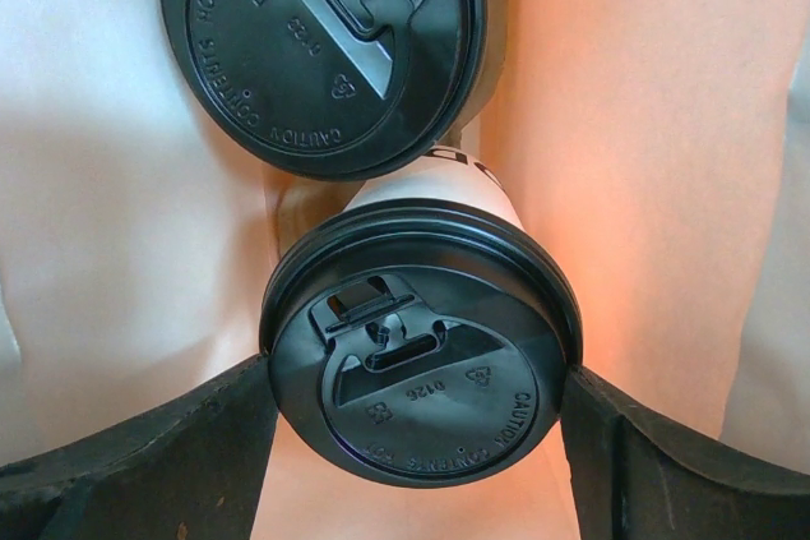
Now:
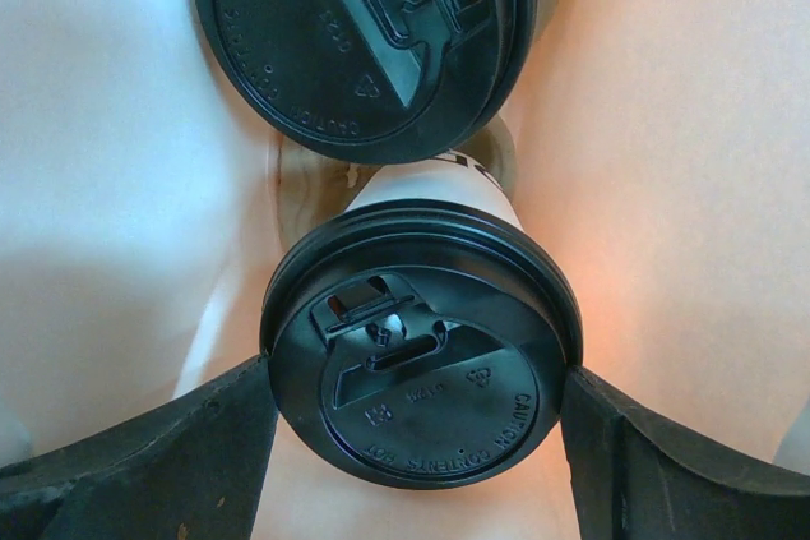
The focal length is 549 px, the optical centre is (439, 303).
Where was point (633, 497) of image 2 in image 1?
on the gripper
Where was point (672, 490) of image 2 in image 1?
on the gripper
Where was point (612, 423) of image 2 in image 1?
on the gripper
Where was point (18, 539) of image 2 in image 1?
on the gripper
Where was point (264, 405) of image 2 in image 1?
on the gripper
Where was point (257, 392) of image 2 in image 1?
on the gripper
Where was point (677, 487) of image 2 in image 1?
on the gripper
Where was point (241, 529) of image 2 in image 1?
on the gripper
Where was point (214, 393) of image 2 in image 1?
on the gripper
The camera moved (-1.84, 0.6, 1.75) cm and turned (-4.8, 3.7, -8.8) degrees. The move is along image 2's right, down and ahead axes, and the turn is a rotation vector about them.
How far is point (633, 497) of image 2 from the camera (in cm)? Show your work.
Same point in image 1: it moves with the camera, so can't triangulate
Depth ≈ 8.9 cm
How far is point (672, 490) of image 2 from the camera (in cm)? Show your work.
Same point in image 1: it moves with the camera, so can't triangulate
Depth ≈ 7.3 cm
